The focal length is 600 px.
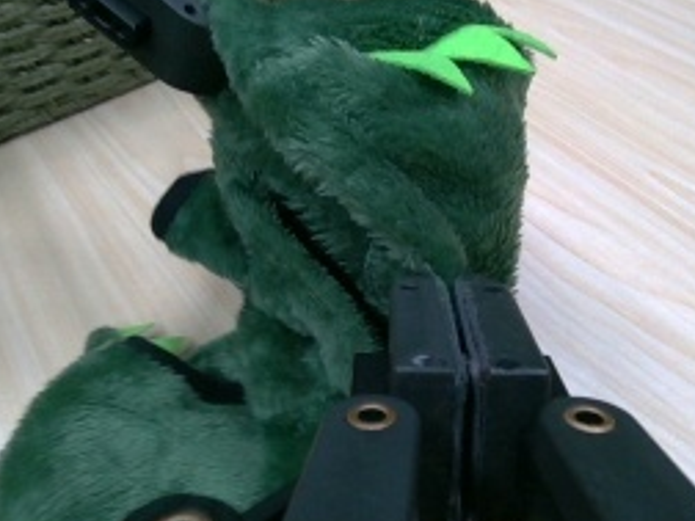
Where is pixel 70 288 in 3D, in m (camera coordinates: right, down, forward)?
(-0.121, 0.012, 0.271)

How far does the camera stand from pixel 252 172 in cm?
14.2

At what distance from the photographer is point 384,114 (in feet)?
0.41

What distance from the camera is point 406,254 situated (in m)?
0.13

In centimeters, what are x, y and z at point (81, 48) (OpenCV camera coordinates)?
(-14.2, -11.4, 33.2)

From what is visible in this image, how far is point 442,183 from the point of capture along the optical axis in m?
0.14

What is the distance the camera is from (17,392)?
9.42 inches

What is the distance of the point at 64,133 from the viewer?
1.123ft

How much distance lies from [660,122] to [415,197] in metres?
0.24

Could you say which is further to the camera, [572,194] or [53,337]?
[572,194]

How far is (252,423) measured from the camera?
15.1cm

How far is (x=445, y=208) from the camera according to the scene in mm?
137

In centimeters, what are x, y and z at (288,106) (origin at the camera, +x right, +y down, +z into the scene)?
(-1.2, -3.1, 12.4)

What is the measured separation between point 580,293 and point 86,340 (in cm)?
19.9

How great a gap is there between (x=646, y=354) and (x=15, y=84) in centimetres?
33.2

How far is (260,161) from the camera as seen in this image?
0.456 feet

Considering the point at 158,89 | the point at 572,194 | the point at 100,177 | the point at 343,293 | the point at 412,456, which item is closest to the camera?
the point at 412,456

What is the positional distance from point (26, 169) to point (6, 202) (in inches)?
0.96

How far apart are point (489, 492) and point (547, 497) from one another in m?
0.01

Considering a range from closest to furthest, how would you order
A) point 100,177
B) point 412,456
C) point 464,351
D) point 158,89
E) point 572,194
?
1. point 412,456
2. point 464,351
3. point 572,194
4. point 100,177
5. point 158,89

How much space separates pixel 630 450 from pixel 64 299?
0.26 metres

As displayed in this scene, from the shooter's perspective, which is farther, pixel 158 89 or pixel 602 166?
pixel 158 89

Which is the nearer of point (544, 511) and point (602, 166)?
point (544, 511)
